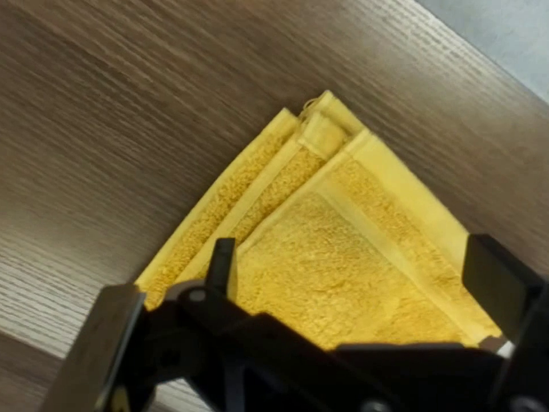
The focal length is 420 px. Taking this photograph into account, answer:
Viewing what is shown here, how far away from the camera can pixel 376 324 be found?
0.893ft

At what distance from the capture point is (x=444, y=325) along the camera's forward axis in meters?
0.273

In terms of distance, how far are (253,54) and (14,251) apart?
0.183 meters

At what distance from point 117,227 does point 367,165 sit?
148 mm

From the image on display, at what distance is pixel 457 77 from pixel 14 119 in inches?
9.56

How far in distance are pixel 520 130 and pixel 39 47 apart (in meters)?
0.268

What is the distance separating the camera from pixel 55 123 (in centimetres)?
22.8

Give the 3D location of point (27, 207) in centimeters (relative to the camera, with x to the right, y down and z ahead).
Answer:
(-14.2, 0.1, 24.4)

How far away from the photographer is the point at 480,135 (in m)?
0.244

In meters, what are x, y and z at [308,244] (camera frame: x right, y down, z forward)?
(0.020, 0.023, 0.249)

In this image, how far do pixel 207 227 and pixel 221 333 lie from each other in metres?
0.152

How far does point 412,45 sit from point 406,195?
0.082 metres

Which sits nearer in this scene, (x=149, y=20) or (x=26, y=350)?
(x=149, y=20)

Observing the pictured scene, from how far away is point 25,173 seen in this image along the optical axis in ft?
0.777

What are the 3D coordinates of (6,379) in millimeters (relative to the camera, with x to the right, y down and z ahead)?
(-181, 117, 286)

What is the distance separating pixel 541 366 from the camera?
3.07 inches

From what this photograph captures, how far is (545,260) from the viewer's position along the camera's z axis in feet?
0.891

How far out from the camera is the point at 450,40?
0.738 ft

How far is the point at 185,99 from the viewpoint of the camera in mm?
228
